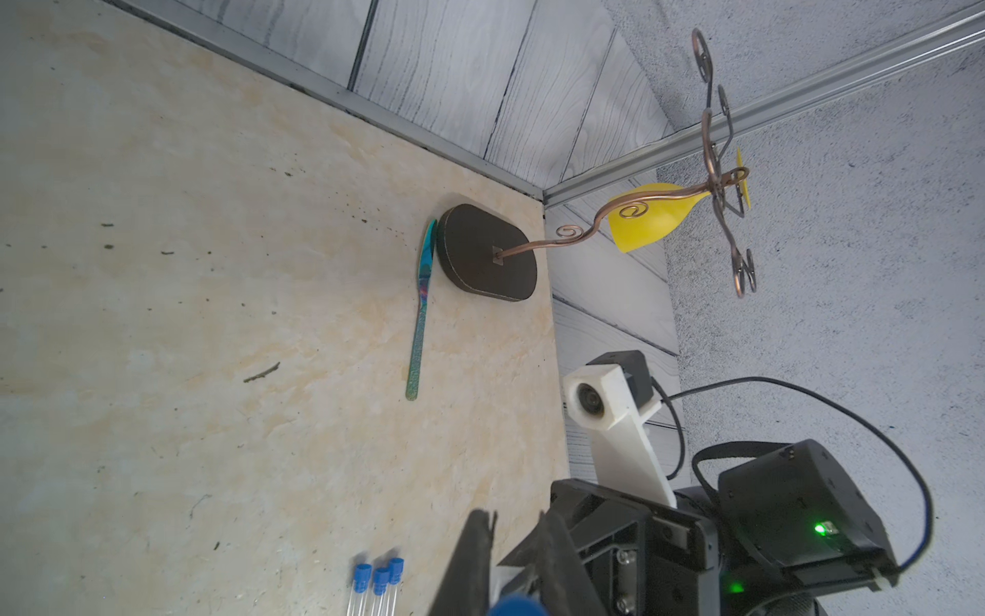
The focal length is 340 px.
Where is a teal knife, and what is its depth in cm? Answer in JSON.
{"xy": [429, 236], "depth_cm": 45.4}
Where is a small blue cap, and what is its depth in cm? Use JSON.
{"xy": [381, 576], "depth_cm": 35.2}
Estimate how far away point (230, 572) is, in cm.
26.6
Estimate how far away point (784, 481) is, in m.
0.18
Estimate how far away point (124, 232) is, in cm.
23.8
